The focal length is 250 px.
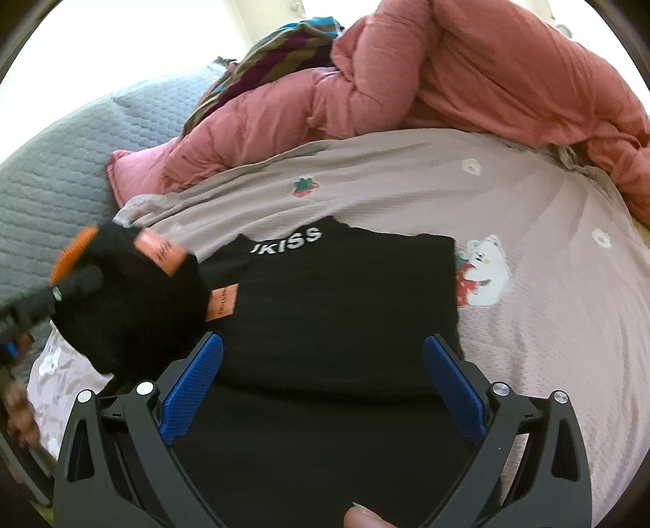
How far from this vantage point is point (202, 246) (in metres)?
0.381

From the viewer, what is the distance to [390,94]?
13.88 inches

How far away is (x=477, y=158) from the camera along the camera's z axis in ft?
1.083

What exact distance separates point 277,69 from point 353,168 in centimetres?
34.6

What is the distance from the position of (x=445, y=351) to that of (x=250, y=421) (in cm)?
15.0

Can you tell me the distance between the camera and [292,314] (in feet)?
0.749

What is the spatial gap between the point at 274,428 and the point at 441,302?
0.165m

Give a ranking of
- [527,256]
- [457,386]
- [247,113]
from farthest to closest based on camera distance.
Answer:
[247,113] → [527,256] → [457,386]

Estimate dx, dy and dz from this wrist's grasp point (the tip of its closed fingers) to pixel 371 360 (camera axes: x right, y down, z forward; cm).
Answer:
(3.6, 3.4, 4.7)

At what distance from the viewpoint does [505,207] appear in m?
0.249

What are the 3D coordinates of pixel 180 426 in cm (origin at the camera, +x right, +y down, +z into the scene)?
(-5.0, 5.7, 6.4)

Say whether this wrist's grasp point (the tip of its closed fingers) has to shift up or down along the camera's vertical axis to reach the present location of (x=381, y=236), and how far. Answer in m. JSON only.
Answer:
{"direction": "up", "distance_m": 0.071}

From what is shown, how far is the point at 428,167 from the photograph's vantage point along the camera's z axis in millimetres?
353

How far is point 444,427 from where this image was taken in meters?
0.124

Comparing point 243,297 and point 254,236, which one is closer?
point 243,297

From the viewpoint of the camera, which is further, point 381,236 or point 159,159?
point 159,159

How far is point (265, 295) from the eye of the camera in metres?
0.257

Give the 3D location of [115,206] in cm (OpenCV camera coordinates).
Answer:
(-73.8, -21.7, 64.4)

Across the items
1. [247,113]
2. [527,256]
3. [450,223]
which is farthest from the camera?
[247,113]

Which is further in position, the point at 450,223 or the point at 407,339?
the point at 450,223

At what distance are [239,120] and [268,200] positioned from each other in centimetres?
23.5

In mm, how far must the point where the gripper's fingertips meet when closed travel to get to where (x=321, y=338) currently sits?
76

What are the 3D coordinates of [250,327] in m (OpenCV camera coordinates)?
(-0.069, 0.058, 0.226)

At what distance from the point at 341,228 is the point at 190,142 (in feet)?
1.502

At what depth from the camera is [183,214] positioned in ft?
1.649

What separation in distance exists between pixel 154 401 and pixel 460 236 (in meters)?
0.291

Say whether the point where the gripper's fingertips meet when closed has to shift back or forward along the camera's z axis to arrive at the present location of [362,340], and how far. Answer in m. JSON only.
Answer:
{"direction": "forward", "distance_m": 0.061}
